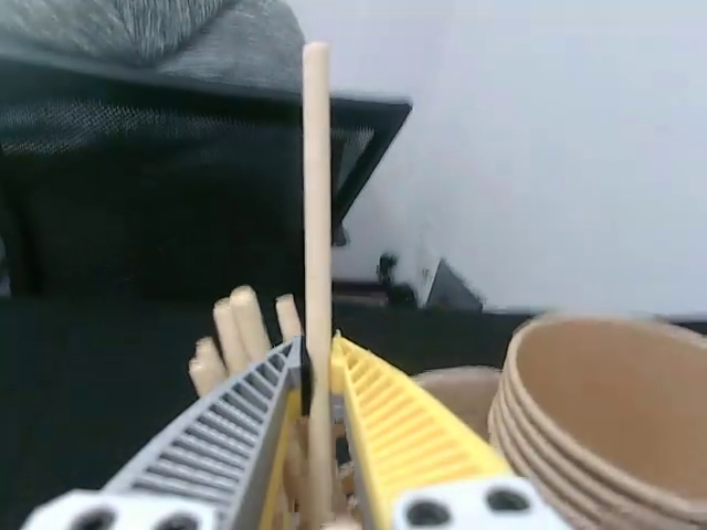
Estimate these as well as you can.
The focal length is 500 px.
Question: How much distance separates the camera from the spot at (436, 180) in millimeters?
Answer: 1548

Question: How far is the spot at (625, 305) from where the picture was taken in millimeters?
Answer: 859

Question: Find the distance between the spot at (90, 410) and the camera. [millimeters]
Answer: 327

